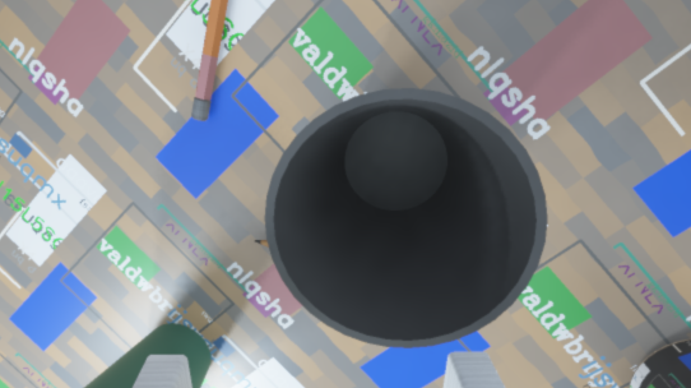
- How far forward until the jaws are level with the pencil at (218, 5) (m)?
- About 0.12 meters, forward only.
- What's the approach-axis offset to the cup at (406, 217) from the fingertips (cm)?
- Close to 9 centimeters.
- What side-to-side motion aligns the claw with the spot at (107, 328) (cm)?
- Close to 15 centimeters to the left.
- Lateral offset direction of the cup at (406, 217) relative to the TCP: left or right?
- Right, I think.
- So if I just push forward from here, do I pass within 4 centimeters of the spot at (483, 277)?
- Nope.
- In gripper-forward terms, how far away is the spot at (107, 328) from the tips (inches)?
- 5 inches forward.
